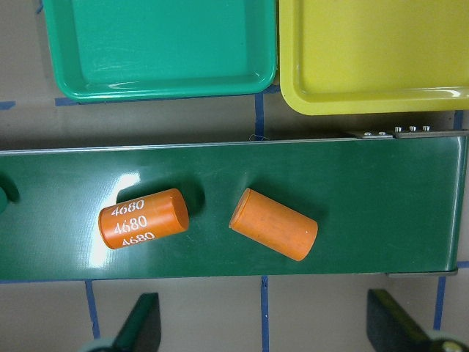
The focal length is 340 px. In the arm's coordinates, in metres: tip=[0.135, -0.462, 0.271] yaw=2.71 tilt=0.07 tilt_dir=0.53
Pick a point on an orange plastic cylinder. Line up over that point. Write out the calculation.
Orange plastic cylinder: at (264, 220)
Going straight down, the gripper lands at: (255, 204)
Gap right in the image ≈ 0.010 m
Gap up in the image ≈ -0.016 m
Image right, in the arm's axes = (cos(yaw), sin(yaw)) = (cos(2.71), sin(2.71)) = (-0.908, 0.418)
Image up, in the arm's axes = (-sin(yaw), cos(yaw)) = (-0.418, -0.908)
Move = gap right × image right + gap up × image up = 0.010 × (-0.908, 0.418) + (-0.016) × (-0.418, -0.908) = (-0.002, 0.019) m
Goal = tip + move = (0.135, -0.462) + (-0.002, 0.019) = (0.133, -0.443) m
Distance to move = √((-0.002)² + 0.019²) = 0.019 m
Lined up before moving (within 0.02 m)? 0.019 < 0.02, so yes
